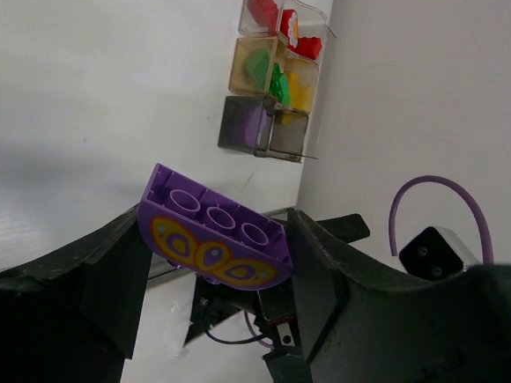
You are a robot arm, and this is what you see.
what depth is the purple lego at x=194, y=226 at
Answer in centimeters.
Approximately 12.0cm
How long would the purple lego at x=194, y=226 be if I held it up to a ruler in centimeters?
Approximately 6.2cm
